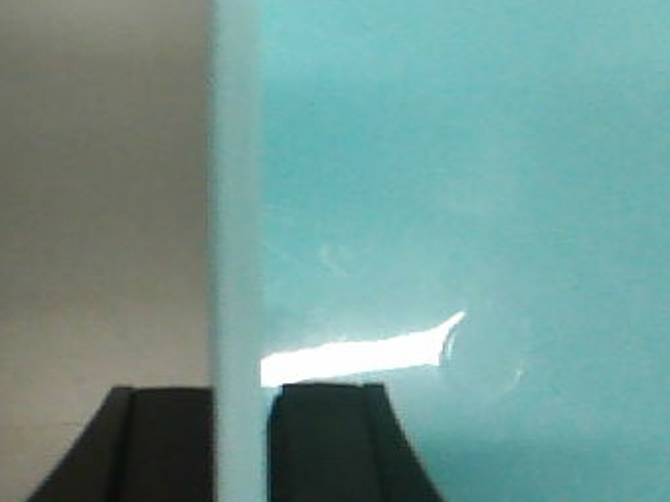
What is the distance between the camera and the surface at [538, 307]? Roughly is fine. Somewhere near 0.20m.
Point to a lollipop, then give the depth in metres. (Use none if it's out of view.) none
The surface at [643, 497]: more than 0.1m from the lens or not? yes
